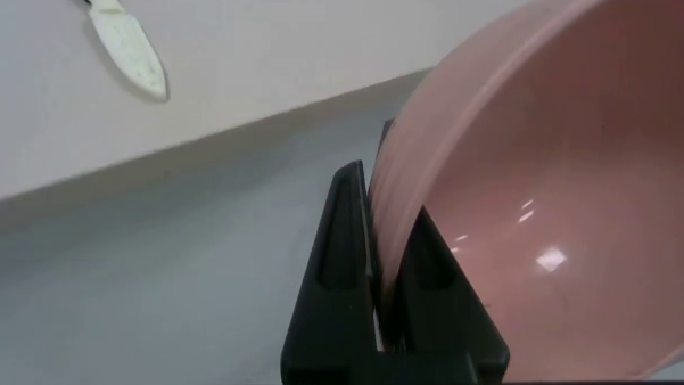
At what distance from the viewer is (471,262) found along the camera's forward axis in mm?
154

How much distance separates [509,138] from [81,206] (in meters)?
0.207

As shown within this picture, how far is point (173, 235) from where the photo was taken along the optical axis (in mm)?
252

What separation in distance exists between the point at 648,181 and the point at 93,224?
0.265 metres

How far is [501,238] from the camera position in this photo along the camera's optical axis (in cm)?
15.5

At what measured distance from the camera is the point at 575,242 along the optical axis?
15.2 centimetres

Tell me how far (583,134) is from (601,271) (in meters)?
0.056

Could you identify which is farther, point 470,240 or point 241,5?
point 241,5

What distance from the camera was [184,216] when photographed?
0.799ft

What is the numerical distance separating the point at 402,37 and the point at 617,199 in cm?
16.2

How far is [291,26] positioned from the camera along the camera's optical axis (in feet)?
0.749

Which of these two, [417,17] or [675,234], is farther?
[417,17]

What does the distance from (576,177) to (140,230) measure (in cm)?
23.6

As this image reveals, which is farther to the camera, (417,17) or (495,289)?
(417,17)

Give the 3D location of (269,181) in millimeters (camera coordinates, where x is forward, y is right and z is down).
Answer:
(268, -53, -8)

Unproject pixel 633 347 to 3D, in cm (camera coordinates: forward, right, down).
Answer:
(13.6, 10.9, 5.8)

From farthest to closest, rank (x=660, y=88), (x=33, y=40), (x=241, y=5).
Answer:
(x=241, y=5) > (x=33, y=40) > (x=660, y=88)

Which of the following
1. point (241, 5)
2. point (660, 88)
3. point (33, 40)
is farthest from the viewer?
point (241, 5)

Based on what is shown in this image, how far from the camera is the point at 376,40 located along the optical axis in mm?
237

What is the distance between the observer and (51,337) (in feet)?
0.843

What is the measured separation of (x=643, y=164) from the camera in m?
0.140

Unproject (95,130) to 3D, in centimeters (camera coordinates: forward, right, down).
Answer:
(16.5, -11.1, -2.8)

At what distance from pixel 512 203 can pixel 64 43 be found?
0.220m
